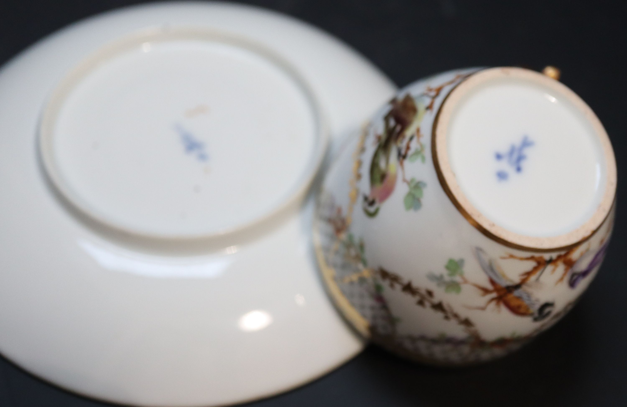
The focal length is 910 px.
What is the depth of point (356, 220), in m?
0.231
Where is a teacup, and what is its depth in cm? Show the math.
Position in the image: (467, 213)
Opposite edges: (349, 321), (585, 105)
Size in pixels = √((585 - 349)² + (321 - 105)²) = 320 px
Real size ≈ 7.6 cm
Depth = focal length × real size / size in pixels = 910 × 7.6 / 320 = 21.6 cm
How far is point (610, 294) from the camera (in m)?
0.295
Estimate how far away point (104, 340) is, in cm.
23.5
